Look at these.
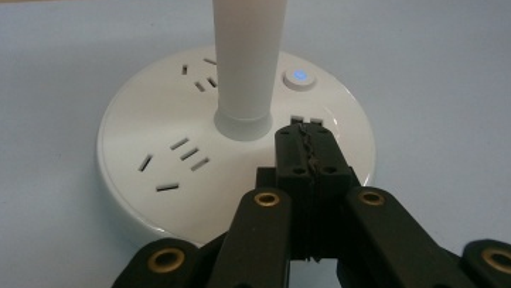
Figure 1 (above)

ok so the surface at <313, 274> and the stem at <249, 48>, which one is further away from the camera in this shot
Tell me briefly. I think the surface at <313, 274>.
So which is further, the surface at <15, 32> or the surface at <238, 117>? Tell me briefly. The surface at <15, 32> is further away.
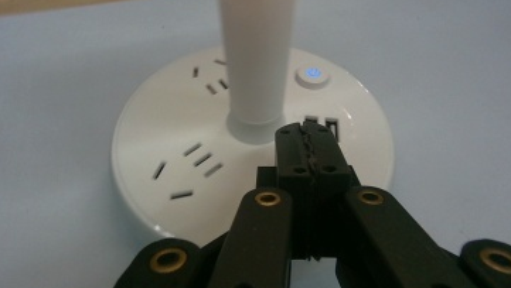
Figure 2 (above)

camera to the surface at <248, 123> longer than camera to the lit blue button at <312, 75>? No.
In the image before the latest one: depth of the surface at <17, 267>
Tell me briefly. Depth: 119 mm.
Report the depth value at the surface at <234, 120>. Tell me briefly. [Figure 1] It's 121 mm away.
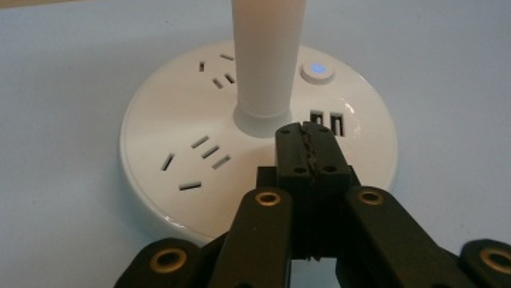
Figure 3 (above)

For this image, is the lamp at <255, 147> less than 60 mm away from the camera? No.
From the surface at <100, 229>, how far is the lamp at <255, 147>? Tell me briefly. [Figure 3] Straight line: 74 mm.
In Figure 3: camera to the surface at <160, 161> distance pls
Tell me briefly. Its depth is about 118 mm.
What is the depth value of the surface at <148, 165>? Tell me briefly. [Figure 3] The surface at <148, 165> sits about 117 mm away.
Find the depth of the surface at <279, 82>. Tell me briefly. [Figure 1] The depth is 149 mm.
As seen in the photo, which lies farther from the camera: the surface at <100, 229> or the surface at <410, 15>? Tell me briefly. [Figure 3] That's the surface at <410, 15>.
